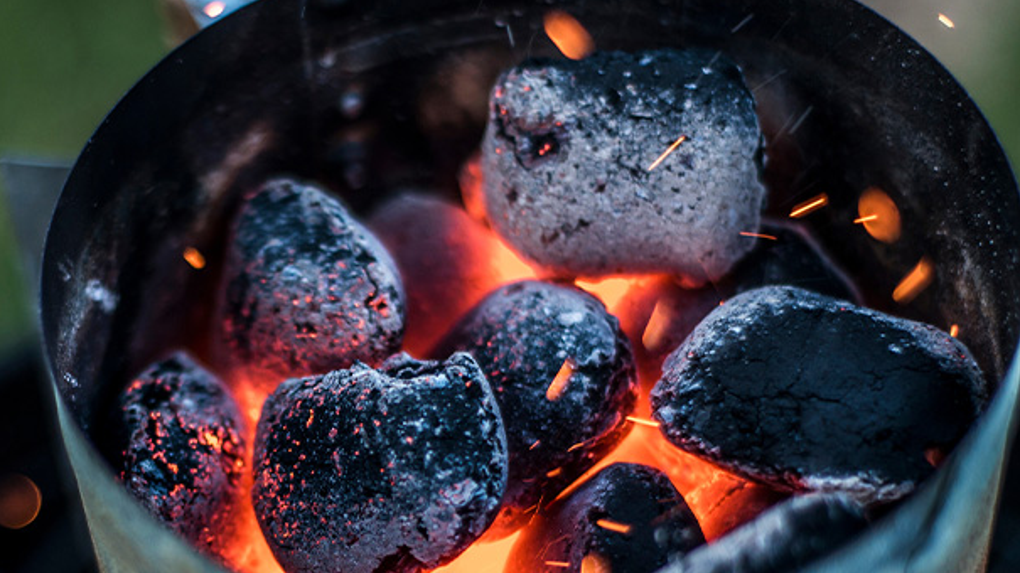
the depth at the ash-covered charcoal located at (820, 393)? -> 15.2 inches
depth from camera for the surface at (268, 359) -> 17.4 inches
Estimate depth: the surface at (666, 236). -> 17.2 inches
